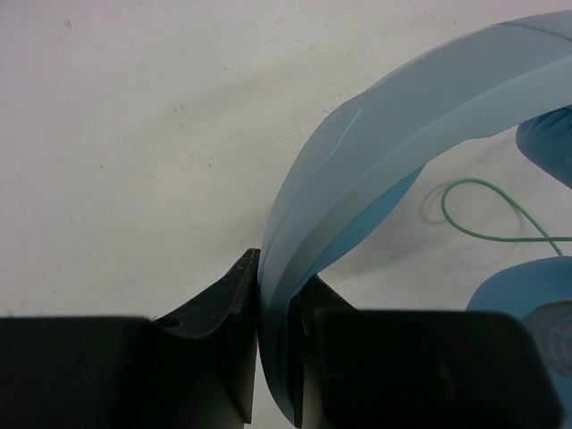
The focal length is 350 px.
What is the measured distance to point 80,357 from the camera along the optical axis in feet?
0.102

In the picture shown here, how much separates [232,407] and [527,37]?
10.1cm

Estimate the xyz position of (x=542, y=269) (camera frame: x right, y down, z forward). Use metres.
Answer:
(0.129, 0.025, 0.174)

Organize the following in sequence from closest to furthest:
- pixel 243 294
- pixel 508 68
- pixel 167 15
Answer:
pixel 508 68
pixel 243 294
pixel 167 15

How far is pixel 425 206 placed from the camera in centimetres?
33.7

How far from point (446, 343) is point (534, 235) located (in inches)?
15.21

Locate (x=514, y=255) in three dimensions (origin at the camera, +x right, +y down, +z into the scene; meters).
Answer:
(0.225, 0.036, 0.344)

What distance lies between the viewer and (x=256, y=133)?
32.7 centimetres

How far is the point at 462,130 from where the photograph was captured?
0.069 meters

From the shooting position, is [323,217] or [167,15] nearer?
[323,217]

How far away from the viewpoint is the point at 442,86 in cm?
7.4

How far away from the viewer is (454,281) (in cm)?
34.5

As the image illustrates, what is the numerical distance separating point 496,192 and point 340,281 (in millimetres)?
175

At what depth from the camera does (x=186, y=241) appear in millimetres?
335

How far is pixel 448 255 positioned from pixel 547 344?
196 millimetres

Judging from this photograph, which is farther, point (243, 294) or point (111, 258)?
point (111, 258)

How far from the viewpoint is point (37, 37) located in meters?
0.315

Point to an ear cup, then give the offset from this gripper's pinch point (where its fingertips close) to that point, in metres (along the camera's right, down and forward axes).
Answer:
(550, 134), offset (0.085, -0.042, -0.045)
